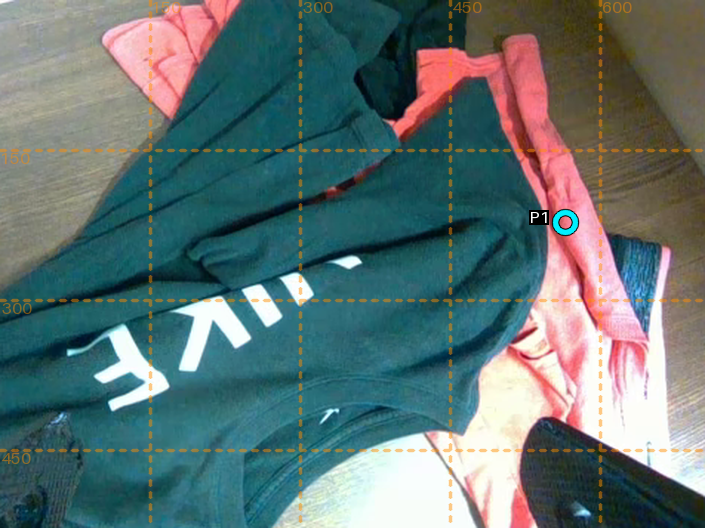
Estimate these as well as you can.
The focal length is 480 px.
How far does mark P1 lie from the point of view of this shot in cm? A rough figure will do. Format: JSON {"result_cm": 43}
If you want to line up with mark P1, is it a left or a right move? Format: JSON {"result": "right"}
